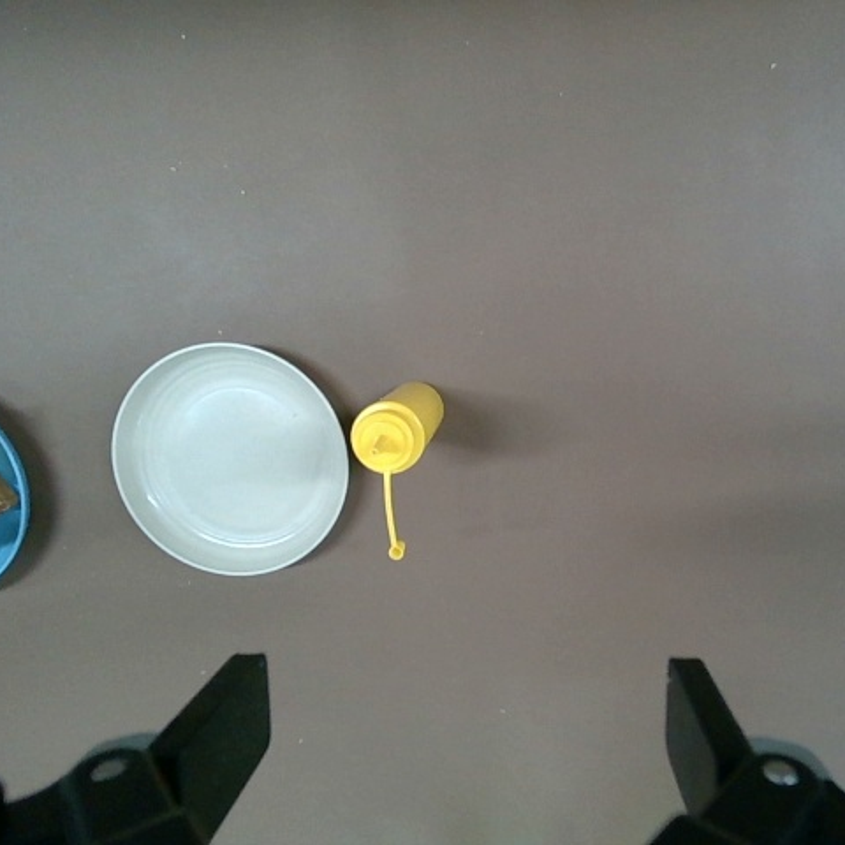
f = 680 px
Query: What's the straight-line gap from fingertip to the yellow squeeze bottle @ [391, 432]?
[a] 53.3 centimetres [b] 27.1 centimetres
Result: b
